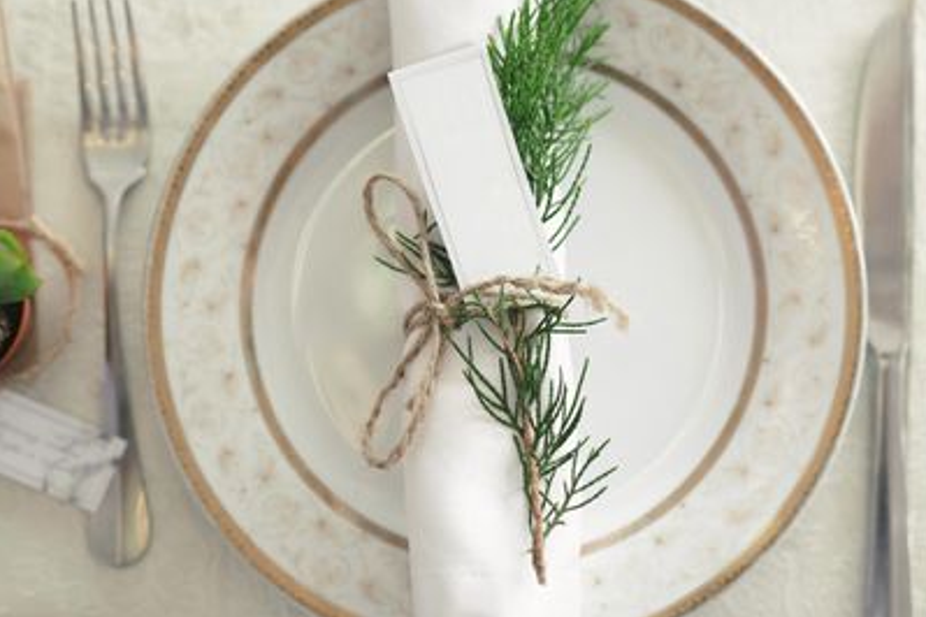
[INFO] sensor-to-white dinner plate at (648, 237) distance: 58.7 centimetres
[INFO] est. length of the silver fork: 22.0 centimetres
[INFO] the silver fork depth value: 60.2 centimetres
